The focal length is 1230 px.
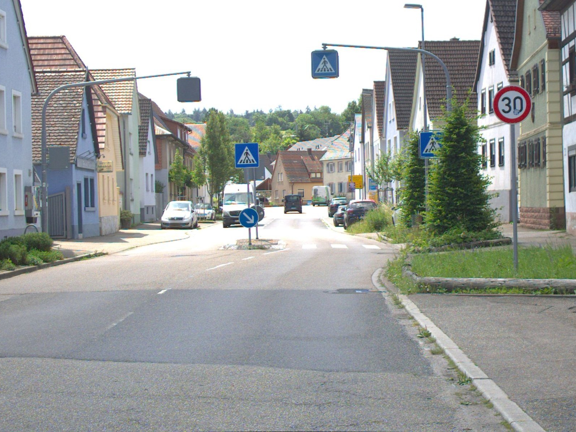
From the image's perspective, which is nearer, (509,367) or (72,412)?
(72,412)

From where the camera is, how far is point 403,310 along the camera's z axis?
55.5ft

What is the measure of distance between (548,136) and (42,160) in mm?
17734

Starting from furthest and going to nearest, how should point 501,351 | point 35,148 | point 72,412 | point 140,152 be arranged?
point 140,152 → point 35,148 → point 501,351 → point 72,412

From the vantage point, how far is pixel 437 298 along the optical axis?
18406 mm

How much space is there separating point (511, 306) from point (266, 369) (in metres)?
6.31

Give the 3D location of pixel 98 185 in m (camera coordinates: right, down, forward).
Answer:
(-7.99, -1.28, 52.11)

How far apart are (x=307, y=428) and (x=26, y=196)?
32664 mm

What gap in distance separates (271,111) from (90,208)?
594 inches

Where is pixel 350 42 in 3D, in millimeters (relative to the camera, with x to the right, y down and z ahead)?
(1900, -5215, 37318)

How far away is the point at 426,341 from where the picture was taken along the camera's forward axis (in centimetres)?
1332

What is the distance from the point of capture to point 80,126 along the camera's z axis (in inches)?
1937

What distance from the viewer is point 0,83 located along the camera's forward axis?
3694cm

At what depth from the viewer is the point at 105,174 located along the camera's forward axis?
53277 millimetres

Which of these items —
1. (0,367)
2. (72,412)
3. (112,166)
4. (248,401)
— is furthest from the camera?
(112,166)

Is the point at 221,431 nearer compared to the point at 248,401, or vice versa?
the point at 221,431

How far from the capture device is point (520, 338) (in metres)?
12.9

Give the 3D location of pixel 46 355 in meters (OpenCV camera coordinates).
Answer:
(-2.33, 1.33, 11.88)

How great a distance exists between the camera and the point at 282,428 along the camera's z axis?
8.16 metres

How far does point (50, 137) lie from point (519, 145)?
1998 centimetres

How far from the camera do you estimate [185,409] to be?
8822 mm

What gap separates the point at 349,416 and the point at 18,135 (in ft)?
104
